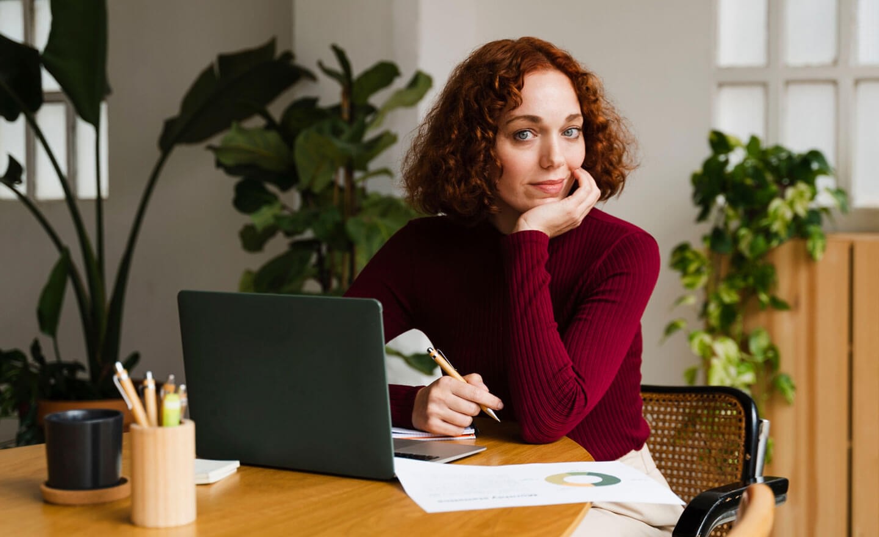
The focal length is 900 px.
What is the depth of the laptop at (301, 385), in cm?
114.7
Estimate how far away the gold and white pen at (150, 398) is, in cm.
96.7
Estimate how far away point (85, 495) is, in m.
1.052
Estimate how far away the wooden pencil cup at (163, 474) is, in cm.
95.8
